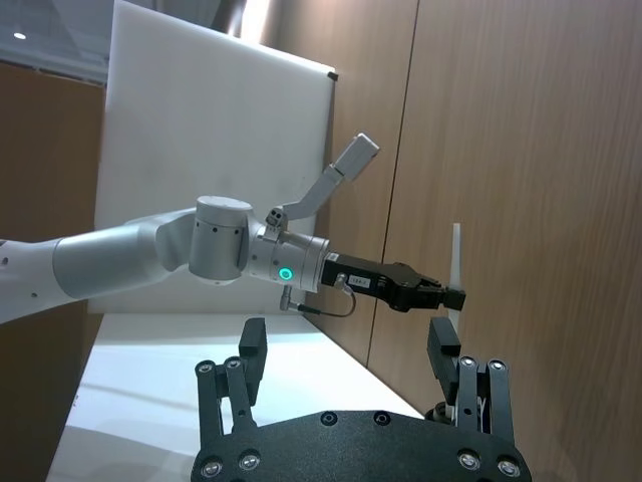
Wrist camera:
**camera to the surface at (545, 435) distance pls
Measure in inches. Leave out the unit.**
18

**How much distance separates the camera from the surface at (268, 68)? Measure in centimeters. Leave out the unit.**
99

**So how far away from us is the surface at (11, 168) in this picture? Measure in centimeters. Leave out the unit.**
80

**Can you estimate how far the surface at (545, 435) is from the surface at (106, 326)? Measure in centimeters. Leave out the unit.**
83

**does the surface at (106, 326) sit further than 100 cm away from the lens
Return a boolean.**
false

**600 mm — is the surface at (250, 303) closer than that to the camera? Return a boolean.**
false

